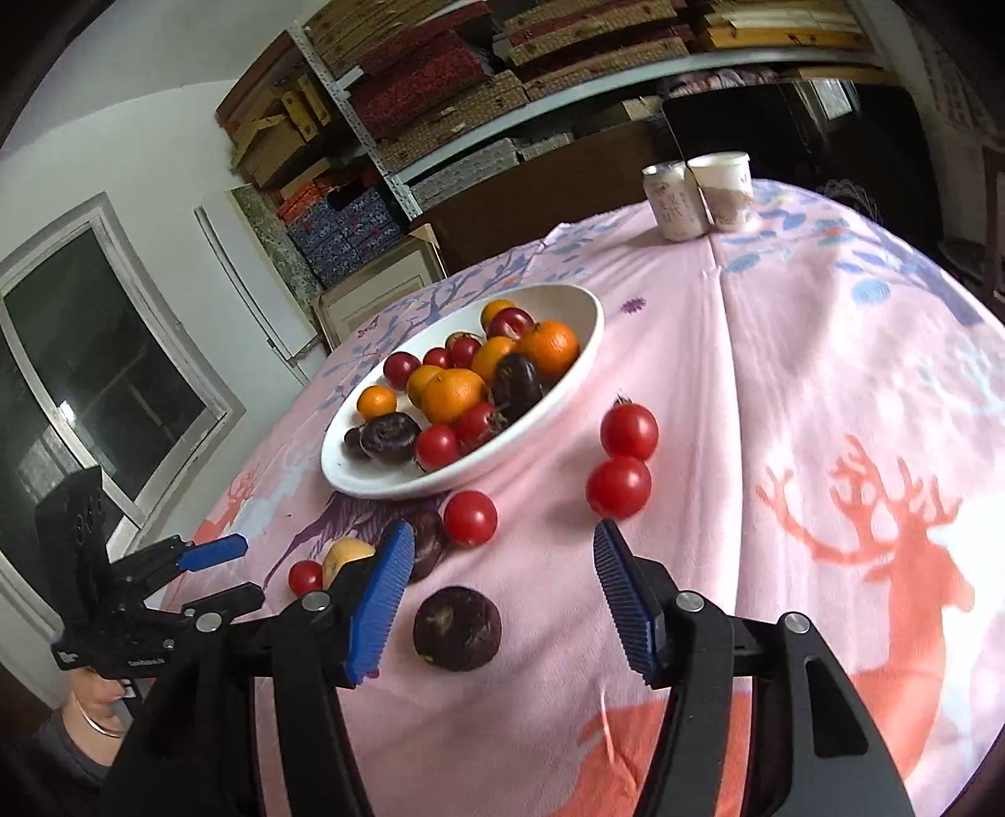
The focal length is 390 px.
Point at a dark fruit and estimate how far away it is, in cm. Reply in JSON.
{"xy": [458, 628], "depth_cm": 14.2}
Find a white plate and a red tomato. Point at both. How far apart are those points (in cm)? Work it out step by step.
White plate: pixel (549, 301), depth ≈ 33.9 cm
Red tomato: pixel (619, 486), depth ≈ 16.2 cm
Offset in the image plane ≈ 14.1 cm
Depth offset = 33.9 − 16.2 = 17.7 cm
Straight-line distance = √(offset in the image plane² + depth offset²) = √(14.1² + 17.7²) = 22.6 cm
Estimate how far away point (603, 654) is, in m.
0.128
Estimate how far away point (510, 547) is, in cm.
19.3
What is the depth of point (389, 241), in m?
1.368
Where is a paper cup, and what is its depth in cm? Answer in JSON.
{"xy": [723, 174], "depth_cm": 29.2}
